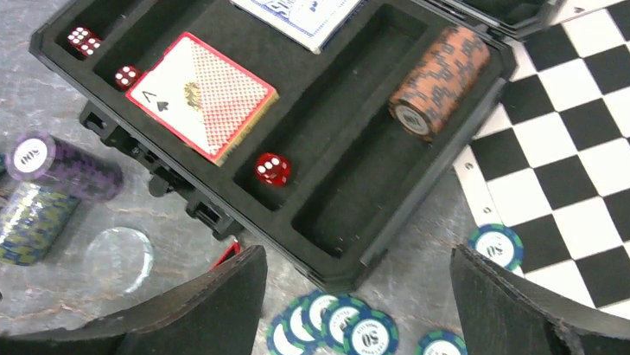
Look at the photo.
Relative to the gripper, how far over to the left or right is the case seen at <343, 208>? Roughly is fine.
Left: 1 cm

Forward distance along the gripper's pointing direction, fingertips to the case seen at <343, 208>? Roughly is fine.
Approximately 8 cm

